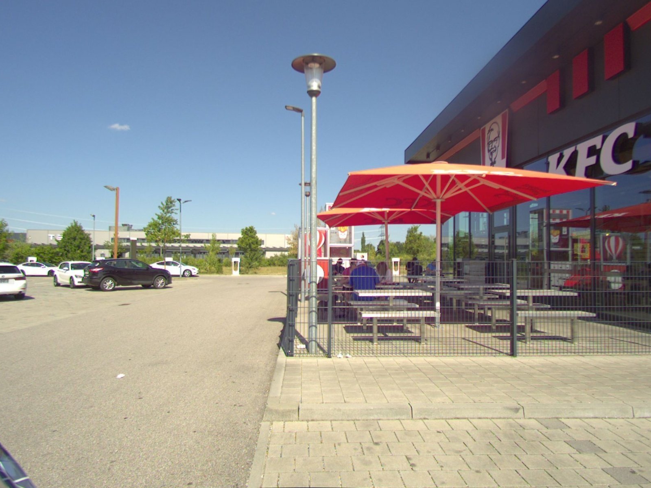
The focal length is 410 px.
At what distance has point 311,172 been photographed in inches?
221

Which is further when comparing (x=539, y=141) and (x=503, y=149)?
(x=503, y=149)

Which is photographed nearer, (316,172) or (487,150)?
(316,172)

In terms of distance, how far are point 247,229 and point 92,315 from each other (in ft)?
123

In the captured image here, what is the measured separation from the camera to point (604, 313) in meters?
9.17

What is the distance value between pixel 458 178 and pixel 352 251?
973cm

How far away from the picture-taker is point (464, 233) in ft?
164

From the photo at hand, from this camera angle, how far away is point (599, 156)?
29.8 ft

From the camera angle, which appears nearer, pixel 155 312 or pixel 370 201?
pixel 370 201

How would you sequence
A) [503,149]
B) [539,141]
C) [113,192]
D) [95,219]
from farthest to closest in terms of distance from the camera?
[95,219] → [113,192] → [503,149] → [539,141]

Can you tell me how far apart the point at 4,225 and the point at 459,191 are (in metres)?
34.3

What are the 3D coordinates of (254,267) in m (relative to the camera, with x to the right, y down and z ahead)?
(-7.79, 2.53, 44.28)

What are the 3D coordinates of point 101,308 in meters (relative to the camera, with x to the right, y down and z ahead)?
(-7.44, 2.09, 13.22)

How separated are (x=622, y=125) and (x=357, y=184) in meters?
5.57

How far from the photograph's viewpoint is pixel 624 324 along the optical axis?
8.32 meters

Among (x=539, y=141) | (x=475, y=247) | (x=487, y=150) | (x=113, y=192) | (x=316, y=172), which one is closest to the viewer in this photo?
(x=316, y=172)

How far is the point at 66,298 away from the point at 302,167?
38.5 ft

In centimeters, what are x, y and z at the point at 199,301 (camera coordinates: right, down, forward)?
(-458, 204, 1465)

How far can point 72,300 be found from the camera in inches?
612

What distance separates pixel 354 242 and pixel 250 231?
32.0 m

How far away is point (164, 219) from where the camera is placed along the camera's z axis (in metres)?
29.8

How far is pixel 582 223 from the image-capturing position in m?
14.2

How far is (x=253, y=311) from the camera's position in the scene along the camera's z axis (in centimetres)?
1127
